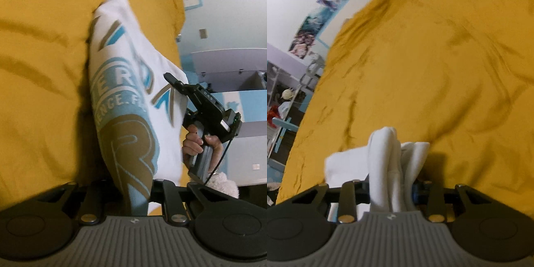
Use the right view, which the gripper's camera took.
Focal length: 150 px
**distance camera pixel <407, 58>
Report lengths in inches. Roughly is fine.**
It's 12in away.

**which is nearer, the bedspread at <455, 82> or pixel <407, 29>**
I'd say the bedspread at <455, 82>.

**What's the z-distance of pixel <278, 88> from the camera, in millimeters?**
Estimated at 1914mm.

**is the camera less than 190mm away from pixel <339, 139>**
no

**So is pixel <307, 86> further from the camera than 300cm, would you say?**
no

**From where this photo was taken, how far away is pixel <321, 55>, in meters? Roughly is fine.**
Pixel <321, 55> sits about 1.54m away.

